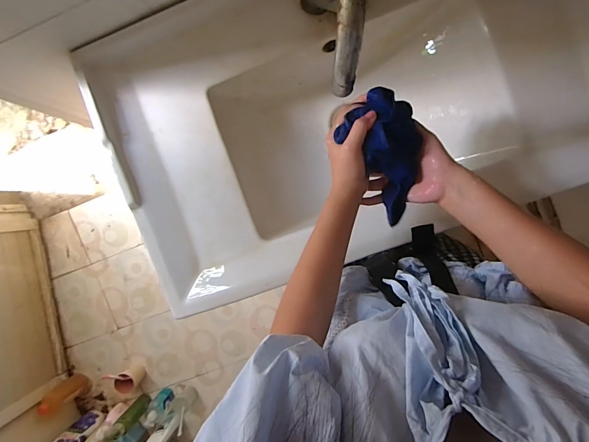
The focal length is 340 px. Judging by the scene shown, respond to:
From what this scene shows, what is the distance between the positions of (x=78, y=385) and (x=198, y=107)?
1.395 m

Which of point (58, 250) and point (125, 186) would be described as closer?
point (125, 186)

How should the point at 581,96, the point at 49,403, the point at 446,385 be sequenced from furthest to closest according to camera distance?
the point at 49,403 → the point at 581,96 → the point at 446,385

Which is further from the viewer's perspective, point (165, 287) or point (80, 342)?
point (80, 342)

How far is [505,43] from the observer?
544 mm

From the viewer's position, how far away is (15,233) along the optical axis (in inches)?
51.14

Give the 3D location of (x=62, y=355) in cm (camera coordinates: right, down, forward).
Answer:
(-94.9, 55.0, 138.0)

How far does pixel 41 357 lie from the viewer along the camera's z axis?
1.330 metres

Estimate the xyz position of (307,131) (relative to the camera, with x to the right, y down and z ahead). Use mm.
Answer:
(25, -167, 627)

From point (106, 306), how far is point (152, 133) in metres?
1.104

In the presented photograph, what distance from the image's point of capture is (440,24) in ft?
1.799

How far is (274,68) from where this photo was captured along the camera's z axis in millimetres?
594

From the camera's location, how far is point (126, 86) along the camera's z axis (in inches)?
22.24

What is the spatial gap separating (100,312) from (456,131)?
1442 mm

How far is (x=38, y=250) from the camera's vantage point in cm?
135.7

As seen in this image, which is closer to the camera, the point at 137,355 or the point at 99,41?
the point at 99,41

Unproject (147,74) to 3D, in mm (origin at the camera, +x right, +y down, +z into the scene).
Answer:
(-249, -248, 573)

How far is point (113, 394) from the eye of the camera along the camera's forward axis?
56.08 inches

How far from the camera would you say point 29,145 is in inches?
57.06

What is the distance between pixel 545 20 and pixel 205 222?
0.616 metres

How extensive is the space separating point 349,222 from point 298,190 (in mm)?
207

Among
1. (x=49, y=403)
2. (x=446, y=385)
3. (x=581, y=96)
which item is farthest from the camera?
(x=49, y=403)

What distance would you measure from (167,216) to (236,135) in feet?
0.589
